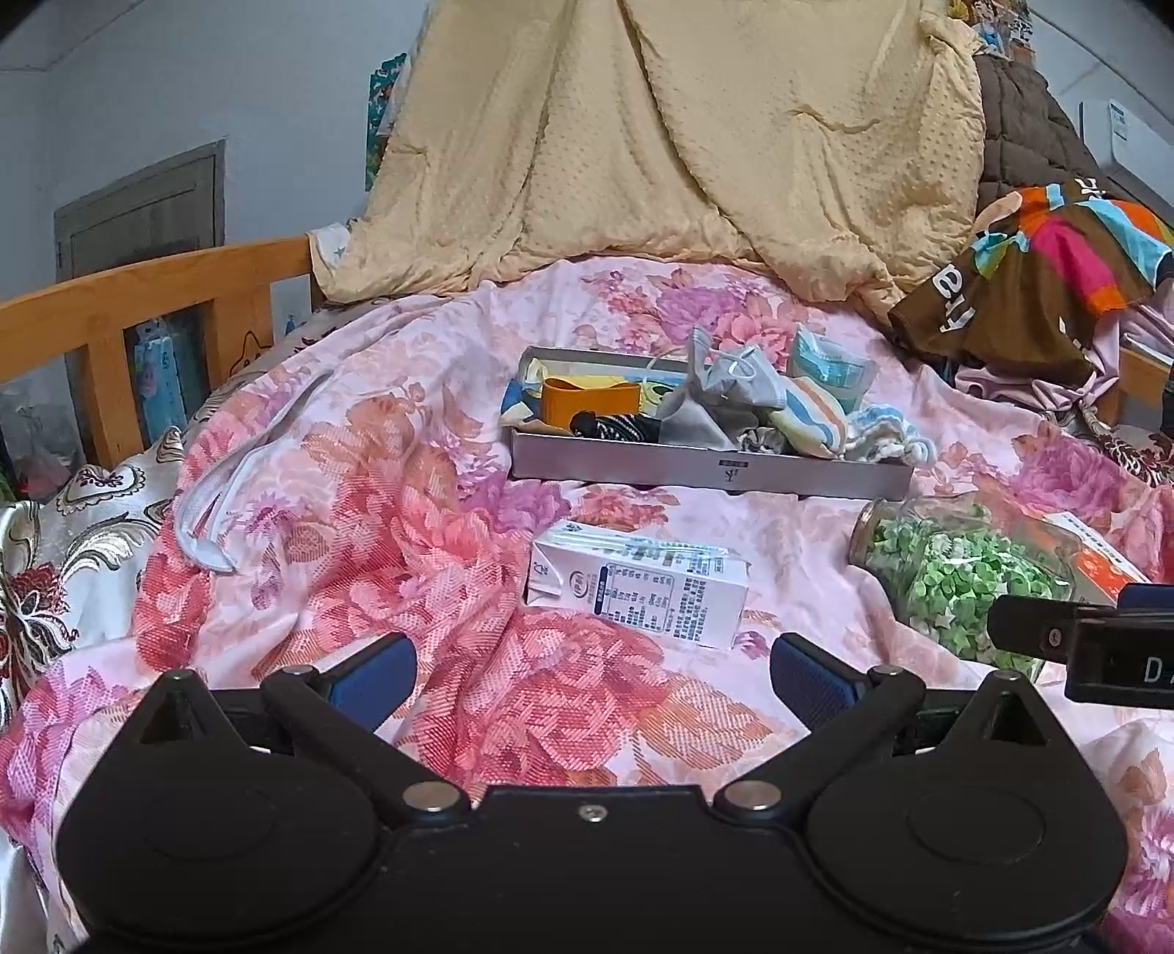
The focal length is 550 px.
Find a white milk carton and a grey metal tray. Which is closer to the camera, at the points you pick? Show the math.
White milk carton: at (638, 585), depth ~ 27.3 cm
Grey metal tray: at (704, 468), depth ~ 41.6 cm
Depths: 27.3 < 41.6
Answer: white milk carton
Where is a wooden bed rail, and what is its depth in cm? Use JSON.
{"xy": [147, 307], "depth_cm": 34.8}
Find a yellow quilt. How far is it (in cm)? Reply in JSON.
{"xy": [660, 146], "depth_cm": 86.2}
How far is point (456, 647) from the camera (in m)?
0.201
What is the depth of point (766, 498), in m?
0.422
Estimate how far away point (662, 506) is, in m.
0.395
